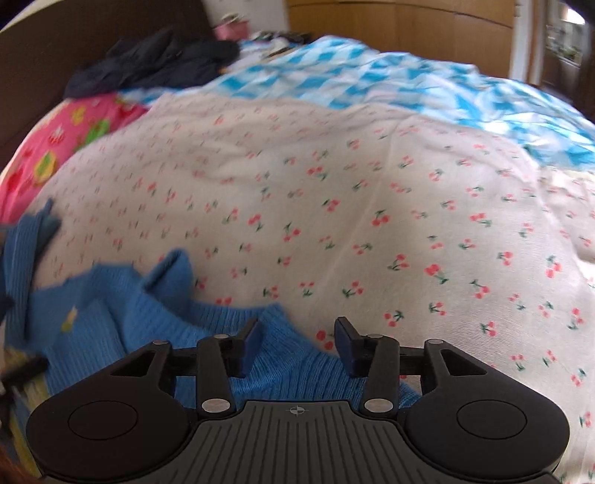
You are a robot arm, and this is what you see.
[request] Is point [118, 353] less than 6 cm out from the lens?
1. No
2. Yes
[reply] 1. No
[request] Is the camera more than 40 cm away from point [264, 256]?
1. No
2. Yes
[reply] 1. No
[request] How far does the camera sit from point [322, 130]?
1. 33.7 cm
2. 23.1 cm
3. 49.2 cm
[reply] 1. 33.7 cm
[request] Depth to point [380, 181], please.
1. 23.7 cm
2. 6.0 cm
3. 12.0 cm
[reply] 1. 23.7 cm
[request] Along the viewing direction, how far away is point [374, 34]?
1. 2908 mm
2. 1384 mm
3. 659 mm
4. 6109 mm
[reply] 2. 1384 mm
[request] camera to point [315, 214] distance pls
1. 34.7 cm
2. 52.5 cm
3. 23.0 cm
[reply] 3. 23.0 cm
